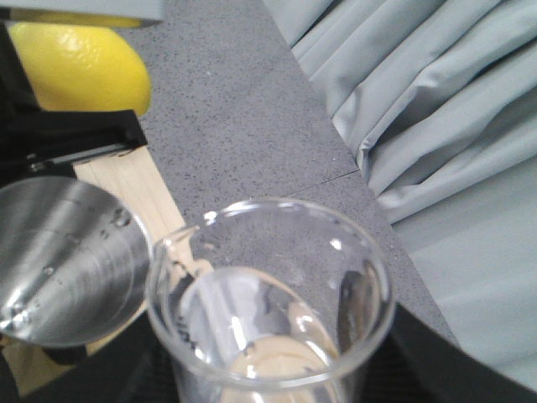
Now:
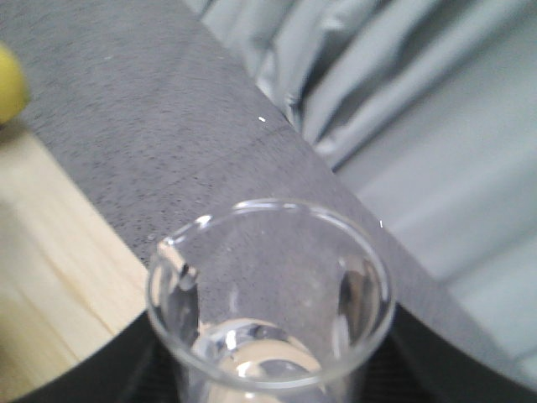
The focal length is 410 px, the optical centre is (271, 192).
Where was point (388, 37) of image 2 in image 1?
[485, 107]
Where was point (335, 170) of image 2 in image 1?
[394, 226]
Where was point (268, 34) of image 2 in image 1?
[357, 78]
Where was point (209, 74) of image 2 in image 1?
[292, 105]
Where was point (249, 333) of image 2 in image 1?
moved
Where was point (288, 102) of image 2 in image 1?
[361, 146]
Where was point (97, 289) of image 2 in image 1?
hidden
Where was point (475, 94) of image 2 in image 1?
out of view
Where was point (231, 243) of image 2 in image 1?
moved
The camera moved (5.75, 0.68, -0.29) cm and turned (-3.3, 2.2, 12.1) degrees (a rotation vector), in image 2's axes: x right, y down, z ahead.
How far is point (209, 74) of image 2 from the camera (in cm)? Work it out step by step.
Match in image 1: (292, 105)
Lens distortion: small
Corrected for the turn = (292, 105) rotated by (3.3, -2.2, -12.1) degrees = (255, 79)
Shift in x = 255 - 209 = 46 px
Pixels from centre = 255 - 271 = -16 px
Depth = (focal length * move right - pixels from centre * move ahead) / shift = (410 * 5.75 - (-16) * (-0.29)) / 46 = (2357.5 - 4.64) / 46 = 2352.86 / 46 = 51.1 cm
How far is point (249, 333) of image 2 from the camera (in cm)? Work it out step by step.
Match in image 1: it moved, so can't triangulate
Depth by eye: about 9.1 cm
